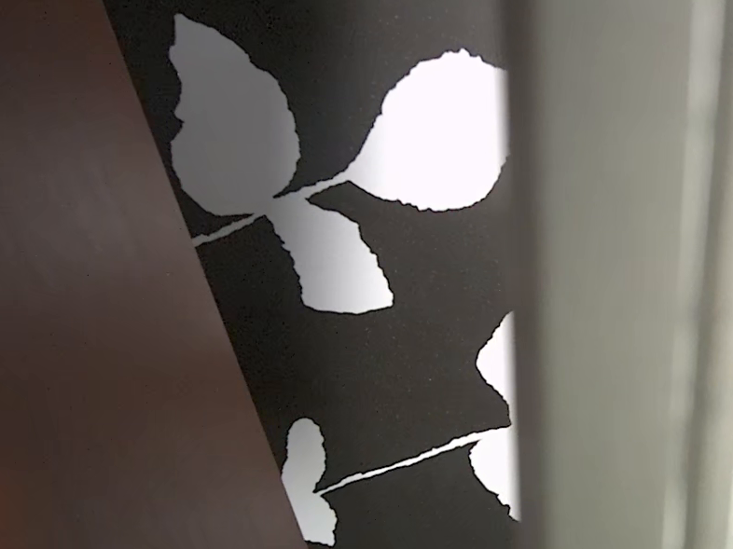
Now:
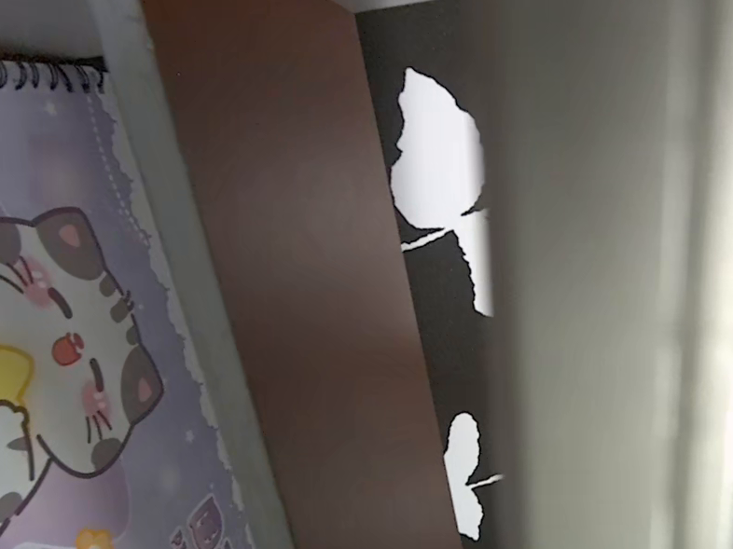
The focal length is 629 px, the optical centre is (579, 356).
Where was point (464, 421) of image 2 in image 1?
[304, 428]
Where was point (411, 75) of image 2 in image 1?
[184, 23]
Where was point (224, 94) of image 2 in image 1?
out of view
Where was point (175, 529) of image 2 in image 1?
out of view
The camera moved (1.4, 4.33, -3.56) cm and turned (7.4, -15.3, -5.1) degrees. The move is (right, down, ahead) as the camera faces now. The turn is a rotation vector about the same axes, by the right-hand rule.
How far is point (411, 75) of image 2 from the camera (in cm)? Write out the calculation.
Match in image 1: (184, 23)
Lens distortion: small, but non-square pixels can throw off triangulation
Estimated depth ~ 38.4 cm
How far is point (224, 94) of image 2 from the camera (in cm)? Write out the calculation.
Match in image 1: out of view, so can't triangulate
Estimated depth ~ 15.8 cm
